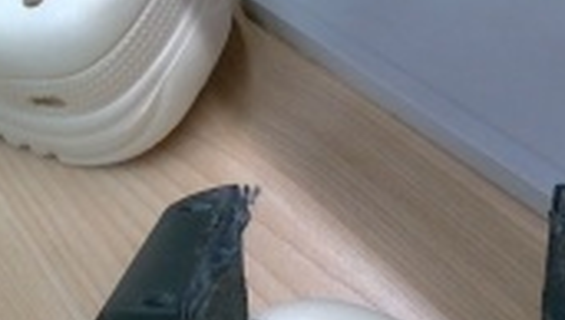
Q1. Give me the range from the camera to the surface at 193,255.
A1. 0.08 meters

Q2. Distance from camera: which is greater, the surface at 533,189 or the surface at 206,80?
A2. the surface at 206,80

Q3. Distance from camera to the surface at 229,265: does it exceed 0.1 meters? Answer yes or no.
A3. no

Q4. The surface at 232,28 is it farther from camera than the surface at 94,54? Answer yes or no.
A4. yes

